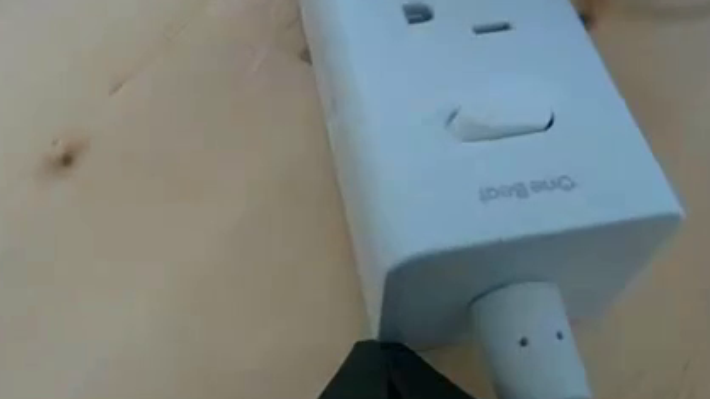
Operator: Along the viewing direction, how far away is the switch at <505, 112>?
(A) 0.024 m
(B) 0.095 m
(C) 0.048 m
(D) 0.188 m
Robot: (B)
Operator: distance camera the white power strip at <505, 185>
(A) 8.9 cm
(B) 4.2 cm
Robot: (A)
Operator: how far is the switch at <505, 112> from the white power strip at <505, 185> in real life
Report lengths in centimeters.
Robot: 1.5 cm.
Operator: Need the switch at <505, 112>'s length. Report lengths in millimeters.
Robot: 18 mm.
